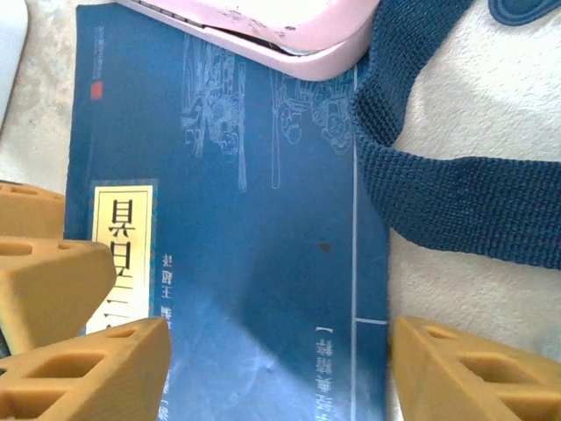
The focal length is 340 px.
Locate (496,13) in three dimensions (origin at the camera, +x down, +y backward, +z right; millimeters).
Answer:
(-48, -84, 53)

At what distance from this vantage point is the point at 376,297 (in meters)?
0.09

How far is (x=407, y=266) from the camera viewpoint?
93mm

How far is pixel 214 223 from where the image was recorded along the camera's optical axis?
0.382ft

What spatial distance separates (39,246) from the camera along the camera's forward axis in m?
0.11

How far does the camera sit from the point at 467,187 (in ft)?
0.26

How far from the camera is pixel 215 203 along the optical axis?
11.7cm

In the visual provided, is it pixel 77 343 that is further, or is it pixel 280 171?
pixel 280 171

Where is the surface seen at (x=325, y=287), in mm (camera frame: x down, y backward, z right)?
(22, -99, 13)

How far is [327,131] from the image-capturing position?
0.329 ft

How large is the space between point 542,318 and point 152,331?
0.09 meters

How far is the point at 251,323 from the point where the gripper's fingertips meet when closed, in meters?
0.02

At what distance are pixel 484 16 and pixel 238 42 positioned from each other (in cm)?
6.7

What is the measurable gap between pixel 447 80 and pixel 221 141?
0.07 m

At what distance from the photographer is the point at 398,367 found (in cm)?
8.5

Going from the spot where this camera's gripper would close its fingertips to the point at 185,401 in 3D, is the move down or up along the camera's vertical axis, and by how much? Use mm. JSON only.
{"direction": "down", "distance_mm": 32}

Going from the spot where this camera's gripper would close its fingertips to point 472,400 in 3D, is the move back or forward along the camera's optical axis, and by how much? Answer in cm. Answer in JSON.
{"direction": "back", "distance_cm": 3.8}

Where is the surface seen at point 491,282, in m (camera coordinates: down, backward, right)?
(0.018, -0.083, 0.051)

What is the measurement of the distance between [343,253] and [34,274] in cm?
8.5

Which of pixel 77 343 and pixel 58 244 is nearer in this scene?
pixel 77 343

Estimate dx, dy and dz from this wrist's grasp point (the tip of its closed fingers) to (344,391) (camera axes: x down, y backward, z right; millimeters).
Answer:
(16, -2, 17)

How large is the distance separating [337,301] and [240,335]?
0.04 m

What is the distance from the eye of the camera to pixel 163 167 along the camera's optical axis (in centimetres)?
12.7

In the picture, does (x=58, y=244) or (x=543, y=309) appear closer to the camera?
(x=543, y=309)
